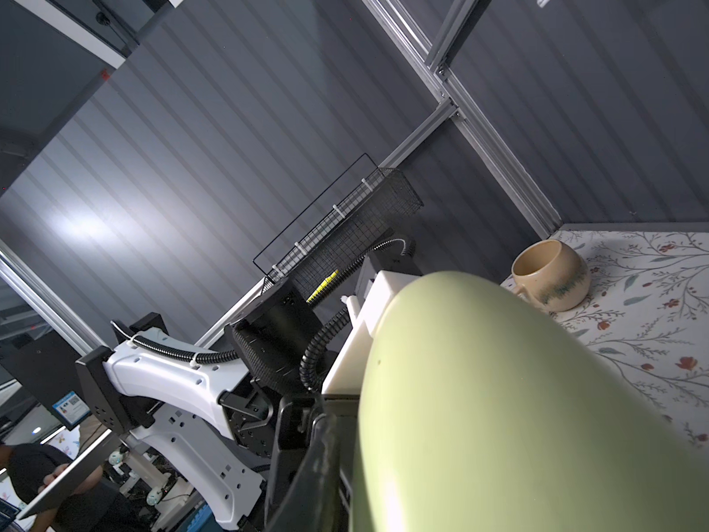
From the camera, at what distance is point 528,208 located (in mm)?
724

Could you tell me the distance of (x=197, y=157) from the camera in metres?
0.709

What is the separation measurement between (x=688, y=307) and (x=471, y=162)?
1.622 feet

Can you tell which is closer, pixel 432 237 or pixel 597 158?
pixel 597 158

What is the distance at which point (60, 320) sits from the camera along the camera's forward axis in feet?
2.436

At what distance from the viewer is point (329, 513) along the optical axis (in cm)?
6.4

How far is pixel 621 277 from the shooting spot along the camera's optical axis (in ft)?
1.430

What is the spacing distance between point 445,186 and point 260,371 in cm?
63.6

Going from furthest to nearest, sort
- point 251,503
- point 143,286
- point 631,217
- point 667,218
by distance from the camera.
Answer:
point 143,286 > point 631,217 > point 667,218 > point 251,503

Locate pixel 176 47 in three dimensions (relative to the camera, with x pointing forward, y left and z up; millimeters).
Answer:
(679, 404, 465)

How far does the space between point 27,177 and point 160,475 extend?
1.087m

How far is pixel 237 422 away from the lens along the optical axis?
270 mm

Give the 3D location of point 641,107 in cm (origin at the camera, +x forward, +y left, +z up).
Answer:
(39.0, -39.2, 20.2)

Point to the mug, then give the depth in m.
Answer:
(559, 282), 0.436 m

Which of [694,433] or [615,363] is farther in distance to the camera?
[615,363]

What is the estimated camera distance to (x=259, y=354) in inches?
8.72

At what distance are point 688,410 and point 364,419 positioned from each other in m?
0.376

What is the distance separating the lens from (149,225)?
727 mm
